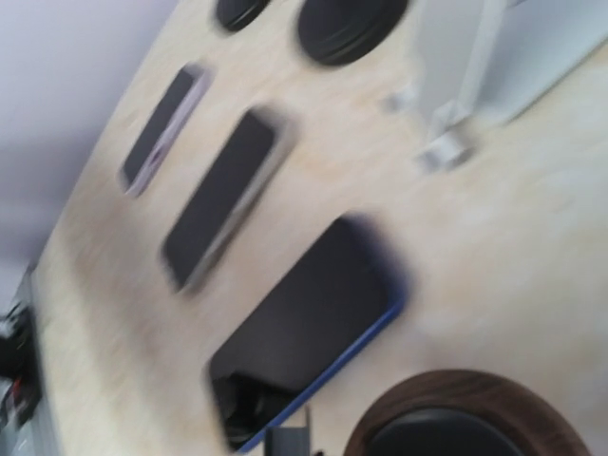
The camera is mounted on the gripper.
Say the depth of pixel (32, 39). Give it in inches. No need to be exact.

25 in

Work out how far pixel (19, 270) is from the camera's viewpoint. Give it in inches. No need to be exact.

31 in

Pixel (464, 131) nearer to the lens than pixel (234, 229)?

yes

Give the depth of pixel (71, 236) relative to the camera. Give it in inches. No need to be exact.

25 in

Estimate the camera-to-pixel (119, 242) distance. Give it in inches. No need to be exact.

20 in

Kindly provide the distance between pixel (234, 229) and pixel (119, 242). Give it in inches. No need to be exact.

8 in

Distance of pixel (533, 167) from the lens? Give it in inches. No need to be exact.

8 in

